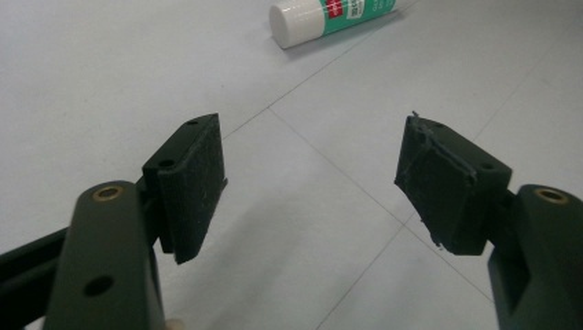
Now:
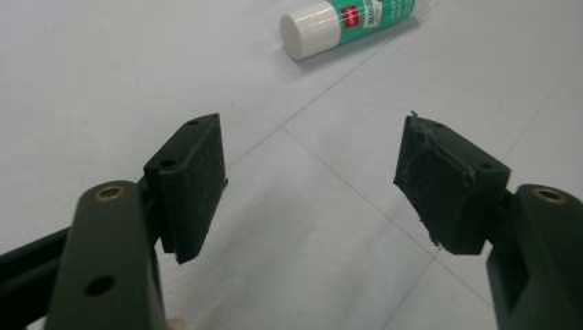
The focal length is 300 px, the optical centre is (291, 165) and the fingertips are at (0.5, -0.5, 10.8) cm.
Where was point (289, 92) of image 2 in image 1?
[276, 77]
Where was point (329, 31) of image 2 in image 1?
[314, 21]
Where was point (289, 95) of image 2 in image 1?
[276, 80]
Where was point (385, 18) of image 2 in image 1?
[368, 10]
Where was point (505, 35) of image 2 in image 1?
[482, 28]
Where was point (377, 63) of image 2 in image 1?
[360, 52]
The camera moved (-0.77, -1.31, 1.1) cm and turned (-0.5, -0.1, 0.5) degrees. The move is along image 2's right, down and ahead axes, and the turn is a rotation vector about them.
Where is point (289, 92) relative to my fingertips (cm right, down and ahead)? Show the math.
Same point in image 1: (276, 77)
Lens distortion: small
Without the rotation = (276, 77) rotated by (0.5, 0.1, -0.5) degrees = (276, 74)
Disparity in y = 74 - 92 = -18 px
Pixels from centre = 74 - 165 = -91 px
Depth = (focal length * move down - pixels from centre * move ahead) / disparity = (300 * (-1.31) - (-91) * 1.1) / (-18) = (-393 - (-100.1)) / (-18) = -292.9 / (-18) = 16.3 cm
Right of the camera = (x - centre x) * depth / focal length = (289 - 291) * 16.3 / 300 = -0.1 cm
Down from the camera = (y - centre y) * depth / focal length = (92 - 165) * 16.3 / 300 = -4.0 cm
Offset = (right, down, depth) - fingertips = (-0.1, -4.0, 16.3) - (0.5, -0.5, 10.8) = (-0.6, -3.5, 5.5) cm
If I closed now, would that point be between the fingertips? no
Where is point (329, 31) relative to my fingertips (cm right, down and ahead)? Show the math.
Same point in image 1: (314, 21)
Lens distortion: small
Without the rotation = (314, 21) rotated by (0.5, 0.1, -0.5) degrees = (313, 18)
Disparity in x = 313 - 329 = -16 px
Pixels from centre = 313 - 291 = 22 px
Depth = (focal length * move right - pixels from centre * move ahead) / disparity = (300 * (-0.77) - 22 * 1.1) / (-16) = (-231 - 24.2) / (-16) = -255.2 / (-16) = 15.9 cm
Right of the camera = (x - centre x) * depth / focal length = (329 - 291) * 15.9 / 300 = 2.0 cm
Down from the camera = (y - centre y) * depth / focal length = (31 - 165) * 15.9 / 300 = -7.1 cm
Offset = (right, down, depth) - fingertips = (2.0, -7.1, 15.9) - (0.5, -0.5, 10.8) = (1.5, -6.6, 5.1) cm
If I closed now, would that point be between the fingertips? no
